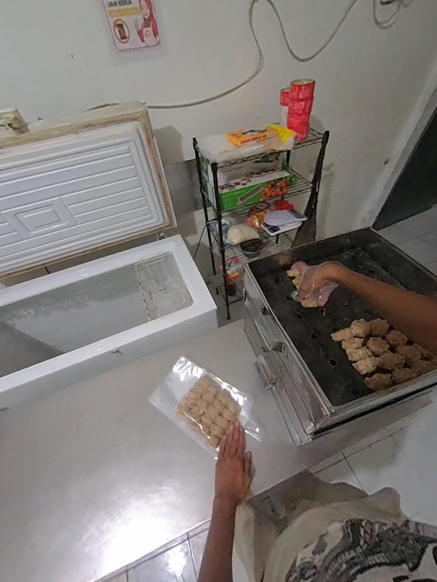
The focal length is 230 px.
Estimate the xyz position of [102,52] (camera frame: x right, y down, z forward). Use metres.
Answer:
(-0.433, -0.890, 0.861)

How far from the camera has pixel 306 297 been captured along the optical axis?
2.018 feet

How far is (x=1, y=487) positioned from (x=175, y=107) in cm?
152.3

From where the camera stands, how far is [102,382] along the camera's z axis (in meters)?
0.854

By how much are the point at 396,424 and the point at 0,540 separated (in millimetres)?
1712

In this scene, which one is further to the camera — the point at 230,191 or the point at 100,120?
the point at 230,191

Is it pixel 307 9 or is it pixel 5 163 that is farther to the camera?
pixel 307 9

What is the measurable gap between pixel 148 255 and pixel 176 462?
0.946 meters

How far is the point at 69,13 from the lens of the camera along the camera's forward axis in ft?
2.518

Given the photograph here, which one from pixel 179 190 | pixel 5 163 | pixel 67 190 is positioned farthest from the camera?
pixel 179 190

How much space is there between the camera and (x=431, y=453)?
1194 millimetres

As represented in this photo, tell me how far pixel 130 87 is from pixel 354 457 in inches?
84.92

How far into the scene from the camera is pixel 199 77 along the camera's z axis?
994mm

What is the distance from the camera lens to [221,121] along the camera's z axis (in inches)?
44.21

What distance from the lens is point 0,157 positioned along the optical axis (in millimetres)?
802

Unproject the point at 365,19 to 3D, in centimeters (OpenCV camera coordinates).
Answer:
(69.1, -127.7, 108.5)

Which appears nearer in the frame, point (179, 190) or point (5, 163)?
point (5, 163)

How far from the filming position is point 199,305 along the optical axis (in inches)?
40.88

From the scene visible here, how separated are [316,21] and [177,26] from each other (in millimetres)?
613

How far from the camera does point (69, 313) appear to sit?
4.193 ft

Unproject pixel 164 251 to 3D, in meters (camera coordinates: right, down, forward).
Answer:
(-0.298, -0.216, 1.269)

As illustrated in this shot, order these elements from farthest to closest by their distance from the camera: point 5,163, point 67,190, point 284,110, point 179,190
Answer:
point 179,190, point 284,110, point 67,190, point 5,163

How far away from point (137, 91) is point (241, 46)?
47.5cm
